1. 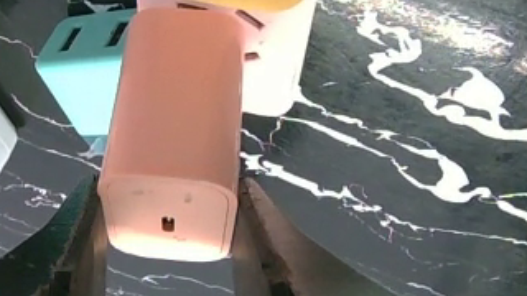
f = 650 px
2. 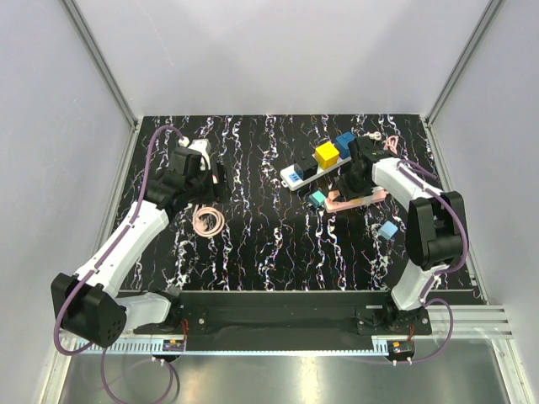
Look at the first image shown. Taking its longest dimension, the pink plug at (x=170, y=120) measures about 57 mm.
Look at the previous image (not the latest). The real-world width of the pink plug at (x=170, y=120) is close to 27 mm.
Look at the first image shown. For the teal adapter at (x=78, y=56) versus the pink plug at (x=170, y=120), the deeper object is the teal adapter.
